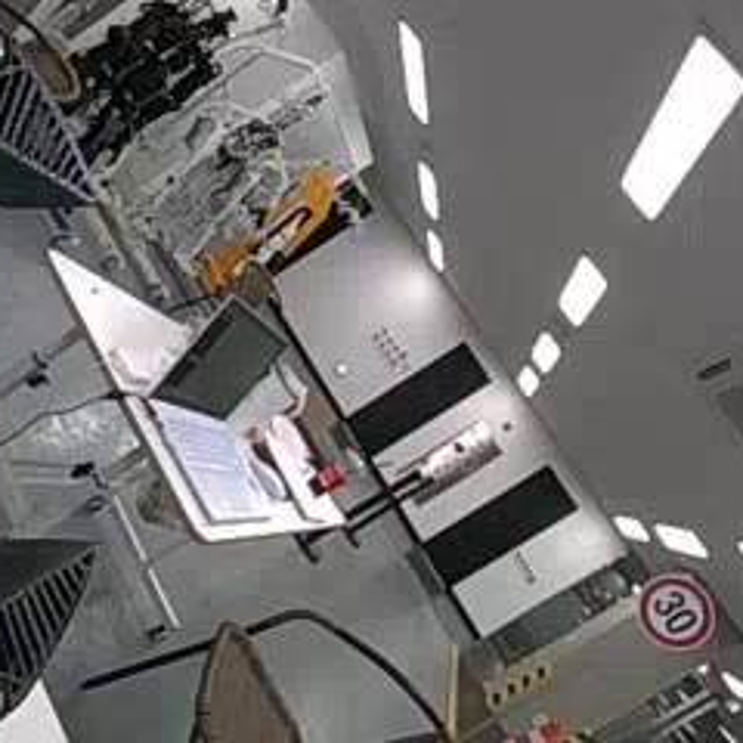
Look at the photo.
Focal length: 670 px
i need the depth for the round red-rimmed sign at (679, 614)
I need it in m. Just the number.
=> 4.3
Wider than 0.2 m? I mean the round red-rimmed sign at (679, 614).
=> Yep
